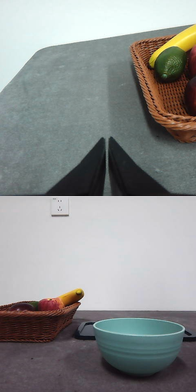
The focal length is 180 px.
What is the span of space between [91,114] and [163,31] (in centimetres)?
49.0

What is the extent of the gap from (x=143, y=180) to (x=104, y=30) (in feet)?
2.23

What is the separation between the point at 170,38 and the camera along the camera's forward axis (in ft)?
1.38

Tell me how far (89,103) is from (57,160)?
0.13 m

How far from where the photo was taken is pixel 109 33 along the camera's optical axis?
697mm

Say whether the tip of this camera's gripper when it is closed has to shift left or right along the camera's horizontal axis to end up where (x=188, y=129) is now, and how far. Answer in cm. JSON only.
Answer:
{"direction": "right", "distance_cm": 9.0}

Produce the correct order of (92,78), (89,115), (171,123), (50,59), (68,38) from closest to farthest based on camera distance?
1. (171,123)
2. (89,115)
3. (92,78)
4. (50,59)
5. (68,38)

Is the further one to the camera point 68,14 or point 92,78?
point 68,14

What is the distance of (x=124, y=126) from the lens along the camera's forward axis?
29.5 cm

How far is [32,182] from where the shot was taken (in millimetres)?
243

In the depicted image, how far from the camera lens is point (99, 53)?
1.929 ft

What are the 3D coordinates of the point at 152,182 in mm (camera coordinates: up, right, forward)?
(-33, 21, 72)

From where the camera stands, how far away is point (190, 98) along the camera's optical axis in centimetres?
26.2

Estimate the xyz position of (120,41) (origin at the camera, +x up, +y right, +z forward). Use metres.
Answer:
(0.196, 0.078, 0.644)

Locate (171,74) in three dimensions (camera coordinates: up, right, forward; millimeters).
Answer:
(43, 133, 331)

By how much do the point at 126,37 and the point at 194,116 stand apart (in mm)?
480

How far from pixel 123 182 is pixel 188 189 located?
168mm

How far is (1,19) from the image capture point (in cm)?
67.9

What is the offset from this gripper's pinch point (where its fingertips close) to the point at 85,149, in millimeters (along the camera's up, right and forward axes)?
(-45, -26, 149)

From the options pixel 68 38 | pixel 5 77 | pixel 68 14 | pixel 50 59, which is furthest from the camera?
pixel 5 77

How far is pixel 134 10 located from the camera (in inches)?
25.69

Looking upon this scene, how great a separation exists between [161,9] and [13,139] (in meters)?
0.62

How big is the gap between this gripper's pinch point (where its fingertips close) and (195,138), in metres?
0.16

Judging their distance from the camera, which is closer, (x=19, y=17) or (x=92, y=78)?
(x=92, y=78)

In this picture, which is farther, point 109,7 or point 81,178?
point 109,7

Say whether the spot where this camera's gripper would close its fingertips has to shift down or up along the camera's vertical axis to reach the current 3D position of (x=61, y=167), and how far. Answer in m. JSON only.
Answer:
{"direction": "down", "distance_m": 0.064}

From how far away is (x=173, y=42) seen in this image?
38.3 centimetres
